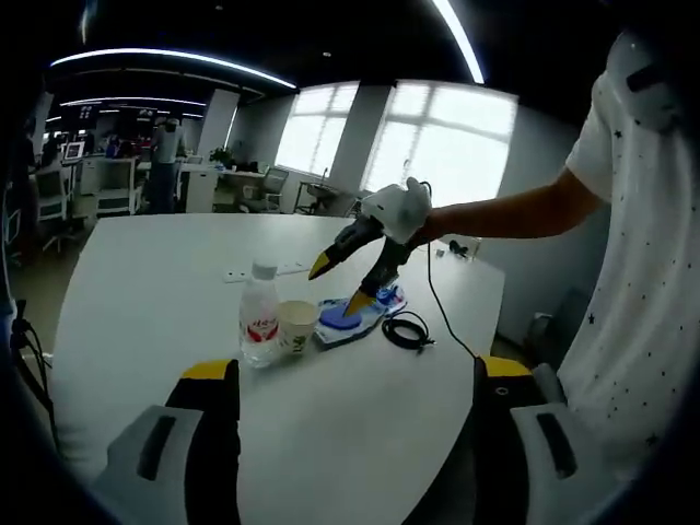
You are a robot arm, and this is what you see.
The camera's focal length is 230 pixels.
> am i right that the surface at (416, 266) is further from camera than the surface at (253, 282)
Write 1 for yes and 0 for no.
1
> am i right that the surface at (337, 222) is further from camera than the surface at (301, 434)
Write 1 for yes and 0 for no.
1
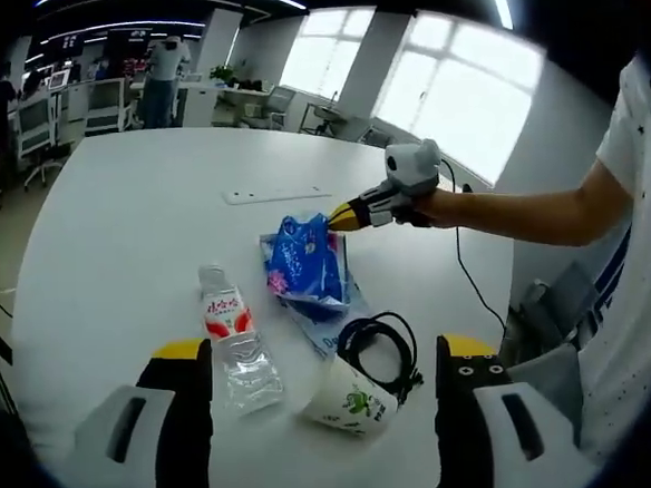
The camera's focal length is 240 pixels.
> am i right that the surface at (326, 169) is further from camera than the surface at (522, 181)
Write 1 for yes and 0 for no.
0
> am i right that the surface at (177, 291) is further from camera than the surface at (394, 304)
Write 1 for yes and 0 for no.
0
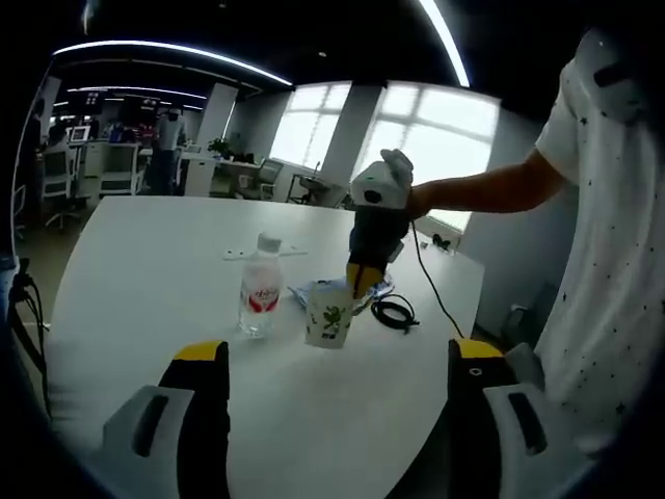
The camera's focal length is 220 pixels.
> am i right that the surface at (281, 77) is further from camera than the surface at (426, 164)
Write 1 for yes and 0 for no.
1
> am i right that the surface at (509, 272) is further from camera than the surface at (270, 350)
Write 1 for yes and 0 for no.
1
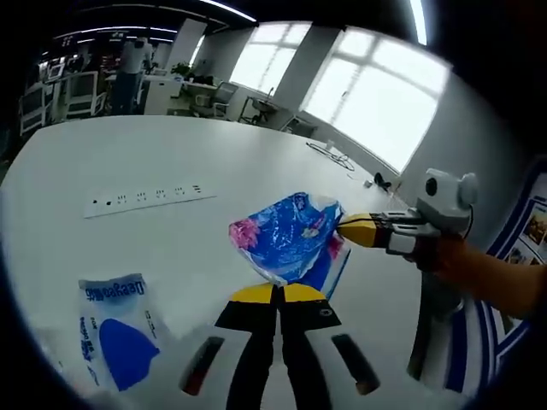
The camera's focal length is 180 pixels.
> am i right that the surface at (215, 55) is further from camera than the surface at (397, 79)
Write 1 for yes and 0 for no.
1
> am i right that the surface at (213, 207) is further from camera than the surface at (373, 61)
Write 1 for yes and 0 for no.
0
